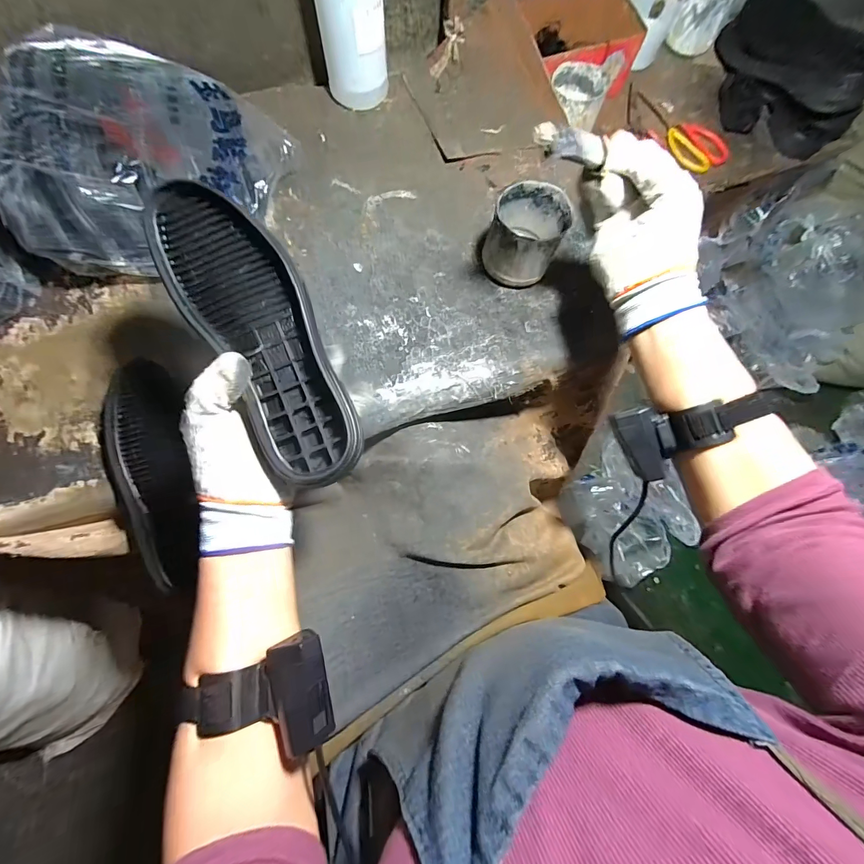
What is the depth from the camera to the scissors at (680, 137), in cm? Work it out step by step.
Edges: (627, 106), (727, 161)
Physical size across the line of sight ≈ 19.7 cm
Size in pixels = sqrt((727 - 627)^2 + (161 - 106)^2) = 114 px
Focal length ≈ 380 px
Distance = focal length * physical size / size in pixels = 380 * 19.7 / 114 = 65.7 cm
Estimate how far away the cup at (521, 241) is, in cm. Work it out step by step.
Edges: (544, 181), (509, 287)
Physical size across the line of sight ≈ 14.3 cm
Size in pixels = sqrt((544 - 509)^2 + (287 - 181)^2) = 112 px
Distance = focal length * physical size / size in pixels = 380 * 14.3 / 112 = 48.5 cm
